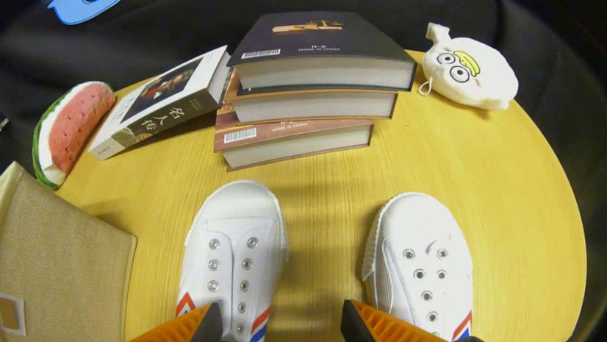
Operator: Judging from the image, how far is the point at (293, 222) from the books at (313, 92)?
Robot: 14.4 centimetres
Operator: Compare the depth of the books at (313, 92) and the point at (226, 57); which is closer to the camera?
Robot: the books at (313, 92)
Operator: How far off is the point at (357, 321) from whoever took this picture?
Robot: 10.5 centimetres
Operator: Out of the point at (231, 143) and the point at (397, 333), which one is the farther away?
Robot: the point at (231, 143)
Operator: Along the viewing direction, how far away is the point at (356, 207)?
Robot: 22.7 centimetres
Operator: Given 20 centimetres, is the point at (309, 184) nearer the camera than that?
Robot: no
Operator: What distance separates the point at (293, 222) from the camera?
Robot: 22.4 centimetres
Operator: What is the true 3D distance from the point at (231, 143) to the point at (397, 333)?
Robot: 23.7 centimetres
